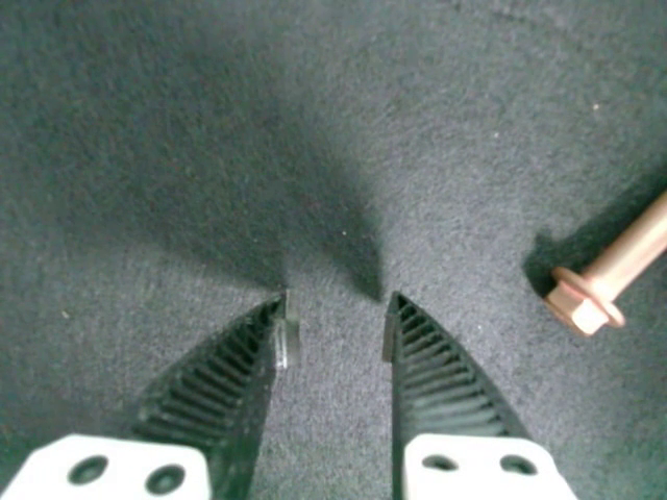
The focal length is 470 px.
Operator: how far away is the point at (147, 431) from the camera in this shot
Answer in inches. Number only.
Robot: 3.2
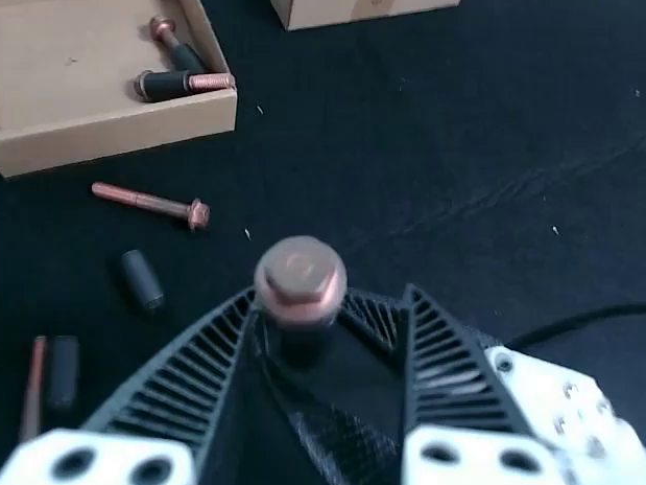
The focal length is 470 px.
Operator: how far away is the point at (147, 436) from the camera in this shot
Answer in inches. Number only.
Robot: 3.2
